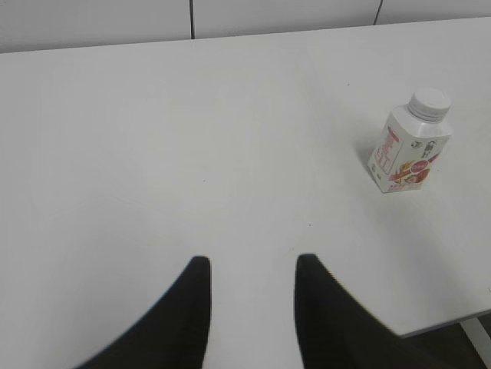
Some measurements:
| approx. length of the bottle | 10.9 centimeters |
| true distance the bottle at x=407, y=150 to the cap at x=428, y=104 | 4.3 centimeters |
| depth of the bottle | 34.1 centimeters |
